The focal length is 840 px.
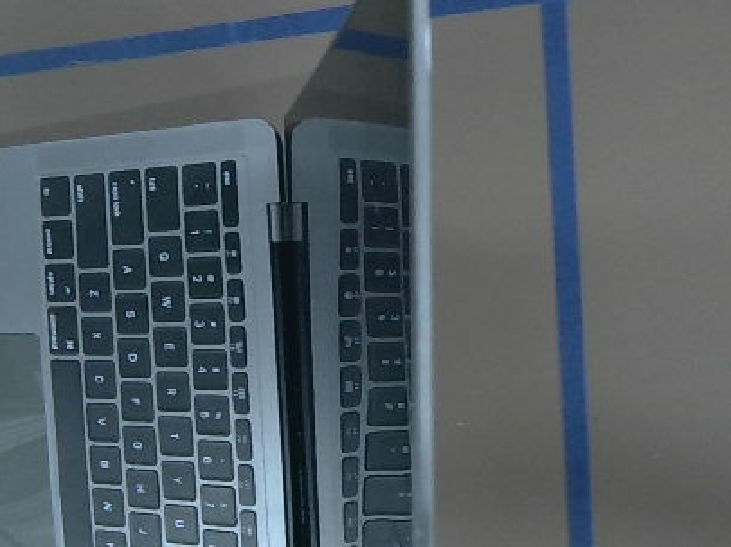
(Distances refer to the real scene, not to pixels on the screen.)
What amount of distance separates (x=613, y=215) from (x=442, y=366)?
95mm

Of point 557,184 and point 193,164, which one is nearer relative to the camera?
point 557,184

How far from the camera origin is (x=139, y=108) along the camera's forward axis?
38.3cm

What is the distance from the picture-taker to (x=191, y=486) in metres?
0.372

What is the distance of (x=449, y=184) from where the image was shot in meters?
0.355

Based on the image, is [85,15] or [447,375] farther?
[85,15]

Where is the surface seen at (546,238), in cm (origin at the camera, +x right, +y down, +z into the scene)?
(7.5, -1.5, 34.8)

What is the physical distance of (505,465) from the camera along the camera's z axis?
14.01 inches

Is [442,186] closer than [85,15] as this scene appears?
Yes

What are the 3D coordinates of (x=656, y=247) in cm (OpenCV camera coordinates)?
(11.7, -1.0, 33.9)

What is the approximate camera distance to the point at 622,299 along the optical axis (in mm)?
343

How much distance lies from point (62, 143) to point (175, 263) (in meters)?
0.079

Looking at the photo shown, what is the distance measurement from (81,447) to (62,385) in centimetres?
3.0

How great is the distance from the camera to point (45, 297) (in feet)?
1.270

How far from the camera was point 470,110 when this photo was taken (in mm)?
352

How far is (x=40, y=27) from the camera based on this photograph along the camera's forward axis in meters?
0.392

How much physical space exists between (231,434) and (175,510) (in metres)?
0.045

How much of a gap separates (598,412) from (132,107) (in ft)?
0.810

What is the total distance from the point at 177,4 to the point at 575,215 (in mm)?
199

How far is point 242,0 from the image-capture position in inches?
14.59

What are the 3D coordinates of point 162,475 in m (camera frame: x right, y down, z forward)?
(-0.092, 0.092, 0.375)
